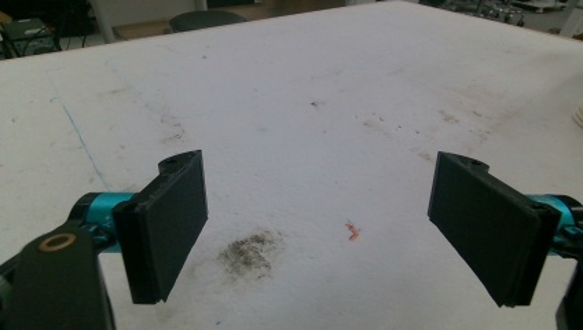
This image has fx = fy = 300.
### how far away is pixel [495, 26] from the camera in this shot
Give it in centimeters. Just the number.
53.6

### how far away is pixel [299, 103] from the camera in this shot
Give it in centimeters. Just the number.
26.4

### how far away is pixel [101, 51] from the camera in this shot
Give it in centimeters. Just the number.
33.8

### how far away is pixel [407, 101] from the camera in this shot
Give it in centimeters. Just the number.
28.1

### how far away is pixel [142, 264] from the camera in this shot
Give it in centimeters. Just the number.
6.8

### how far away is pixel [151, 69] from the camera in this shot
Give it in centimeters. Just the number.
30.7

